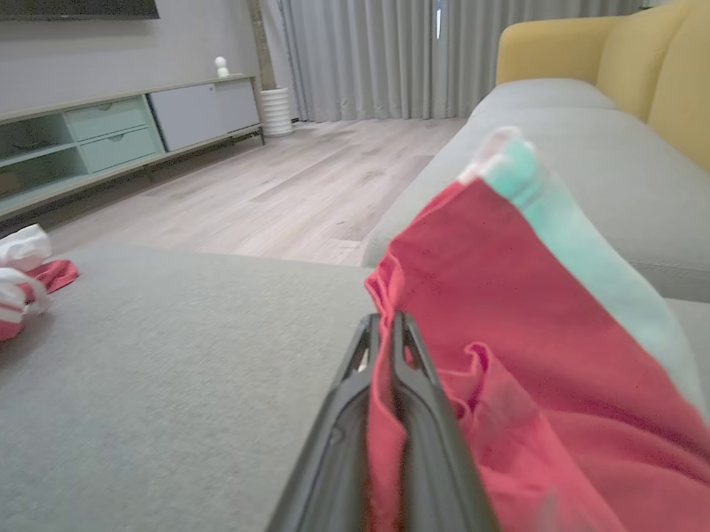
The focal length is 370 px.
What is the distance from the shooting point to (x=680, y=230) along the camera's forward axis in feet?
1.38

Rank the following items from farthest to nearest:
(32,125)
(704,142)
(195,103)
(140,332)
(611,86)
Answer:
(195,103), (32,125), (611,86), (704,142), (140,332)

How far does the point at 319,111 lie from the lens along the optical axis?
12.928ft

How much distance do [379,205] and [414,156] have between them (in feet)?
2.82

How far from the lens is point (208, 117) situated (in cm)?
254.2

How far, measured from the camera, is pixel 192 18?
278.7 centimetres

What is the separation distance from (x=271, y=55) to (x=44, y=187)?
231.7 cm

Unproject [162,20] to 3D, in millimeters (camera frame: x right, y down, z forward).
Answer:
(-1271, -1626, 2577)

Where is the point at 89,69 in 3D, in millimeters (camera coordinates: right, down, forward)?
(-1503, -1114, 2210)

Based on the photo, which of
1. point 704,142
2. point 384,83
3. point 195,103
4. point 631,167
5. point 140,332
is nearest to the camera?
point 140,332

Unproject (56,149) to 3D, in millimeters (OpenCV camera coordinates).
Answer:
(-1399, -545, 1814)

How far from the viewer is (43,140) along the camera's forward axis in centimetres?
192.4

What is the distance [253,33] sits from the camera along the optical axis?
324.9cm

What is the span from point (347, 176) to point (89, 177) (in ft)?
4.24

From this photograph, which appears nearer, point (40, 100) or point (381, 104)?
point (40, 100)

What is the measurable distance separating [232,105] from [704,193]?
9.173ft

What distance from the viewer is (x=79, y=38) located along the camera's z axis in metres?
2.14

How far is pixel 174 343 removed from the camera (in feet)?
0.94

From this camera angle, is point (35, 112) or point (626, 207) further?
point (35, 112)

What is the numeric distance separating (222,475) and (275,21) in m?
4.19

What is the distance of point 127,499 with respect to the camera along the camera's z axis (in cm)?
17.9

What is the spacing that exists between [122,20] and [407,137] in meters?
1.94

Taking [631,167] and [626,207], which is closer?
[626,207]
